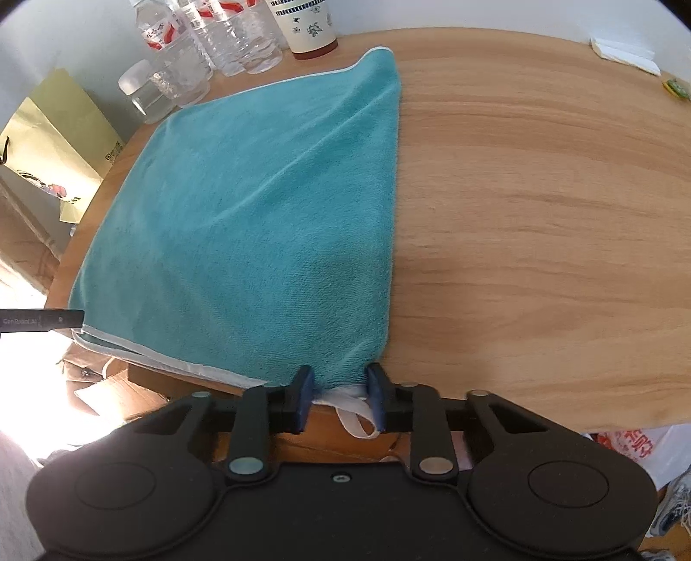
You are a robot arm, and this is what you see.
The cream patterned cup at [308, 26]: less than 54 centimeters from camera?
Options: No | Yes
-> Yes
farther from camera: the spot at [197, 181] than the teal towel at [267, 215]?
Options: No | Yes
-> Yes
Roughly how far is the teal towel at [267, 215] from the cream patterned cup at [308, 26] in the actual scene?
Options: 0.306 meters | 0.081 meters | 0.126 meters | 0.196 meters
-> 0.306 meters
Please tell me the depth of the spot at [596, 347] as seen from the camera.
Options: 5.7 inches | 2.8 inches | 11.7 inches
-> 5.7 inches
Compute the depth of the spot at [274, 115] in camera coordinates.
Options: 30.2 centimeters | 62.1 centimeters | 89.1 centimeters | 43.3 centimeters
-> 30.2 centimeters
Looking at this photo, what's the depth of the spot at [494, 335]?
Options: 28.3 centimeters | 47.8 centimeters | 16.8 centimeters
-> 16.8 centimeters
